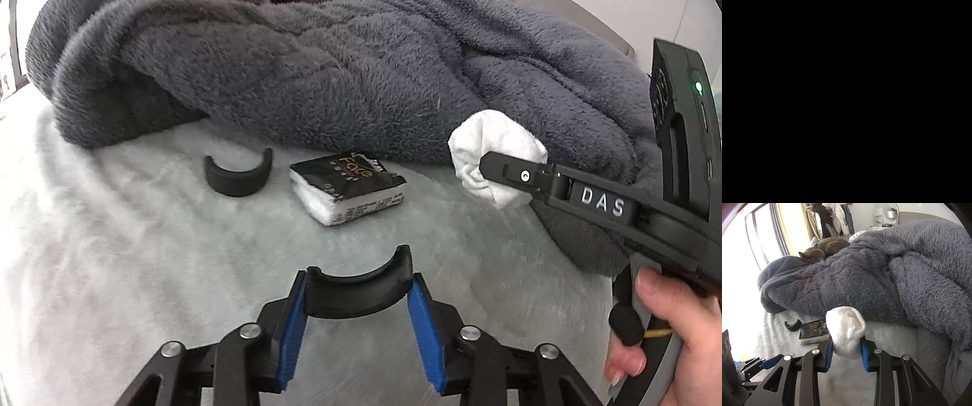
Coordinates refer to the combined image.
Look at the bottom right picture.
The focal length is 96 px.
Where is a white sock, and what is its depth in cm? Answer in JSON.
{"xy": [847, 332], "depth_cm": 9.4}
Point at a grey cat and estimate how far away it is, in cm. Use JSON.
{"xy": [824, 248], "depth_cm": 39.7}
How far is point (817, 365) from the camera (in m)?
0.065
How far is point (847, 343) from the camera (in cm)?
9.2
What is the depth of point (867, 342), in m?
0.094
